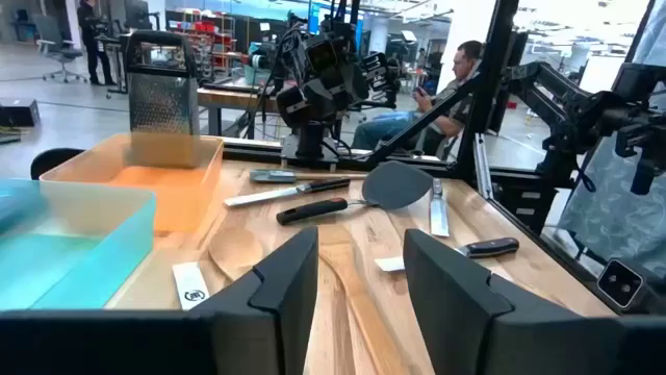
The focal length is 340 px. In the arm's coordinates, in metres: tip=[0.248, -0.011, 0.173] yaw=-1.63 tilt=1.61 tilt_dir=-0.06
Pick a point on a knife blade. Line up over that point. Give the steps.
Knife blade: at (189, 289)
Spot straight below the gripper: below the image
Gap right in the image: about -0.137 m
Gap up in the image: about 0.184 m
Image right, in the arm's axes = (cos(yaw), sin(yaw)) = (cos(-1.63), sin(-1.63)) = (-0.059, -0.998)
Image up, in the arm's axes = (-sin(yaw), cos(yaw)) = (0.998, -0.059)
Move = gap right * image right + gap up * image up = -0.137 * (-0.059, -0.998) + 0.184 * (0.998, -0.059) = (0.192, 0.126) m
Goal = tip + move = (0.248, -0.011) + (0.192, 0.126) = (0.440, 0.115) m
Length of the move = sqrt(0.192^2 + 0.126^2) = 0.230 m
Lined up before the move (within 0.02 m)? 0.230 >= 0.02, so no
